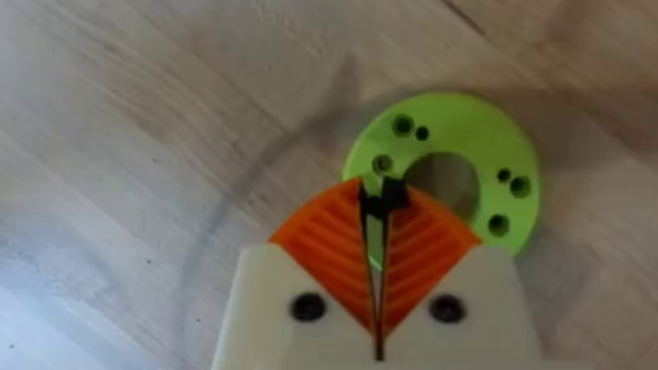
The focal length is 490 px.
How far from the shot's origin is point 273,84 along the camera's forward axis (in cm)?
24.2

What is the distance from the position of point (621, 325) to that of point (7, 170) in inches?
12.46

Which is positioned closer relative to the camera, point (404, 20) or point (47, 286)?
point (404, 20)

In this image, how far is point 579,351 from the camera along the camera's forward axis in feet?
0.767

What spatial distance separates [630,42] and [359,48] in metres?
0.128

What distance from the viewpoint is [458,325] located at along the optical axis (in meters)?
0.140

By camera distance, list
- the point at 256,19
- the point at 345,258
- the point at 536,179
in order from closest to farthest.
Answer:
the point at 345,258
the point at 536,179
the point at 256,19

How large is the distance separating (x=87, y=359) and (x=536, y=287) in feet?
0.761

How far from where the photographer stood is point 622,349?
9.10 inches

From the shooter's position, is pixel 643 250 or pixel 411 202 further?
pixel 643 250

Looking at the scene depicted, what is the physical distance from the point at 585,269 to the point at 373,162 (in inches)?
4.58

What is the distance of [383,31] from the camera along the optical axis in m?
0.234

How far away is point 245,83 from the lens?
0.244 m

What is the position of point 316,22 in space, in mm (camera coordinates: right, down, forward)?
(-6, -79, 238)

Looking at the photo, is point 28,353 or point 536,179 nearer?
point 536,179

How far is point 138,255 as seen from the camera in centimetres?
25.6

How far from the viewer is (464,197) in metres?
0.231

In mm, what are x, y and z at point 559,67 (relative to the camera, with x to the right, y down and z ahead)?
(110, -56, 226)

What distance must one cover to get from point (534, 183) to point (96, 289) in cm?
22.2

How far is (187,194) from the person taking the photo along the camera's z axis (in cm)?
25.1

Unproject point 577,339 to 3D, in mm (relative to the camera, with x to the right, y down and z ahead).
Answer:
(123, 77, 233)

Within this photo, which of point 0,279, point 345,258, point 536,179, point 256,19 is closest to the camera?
point 345,258
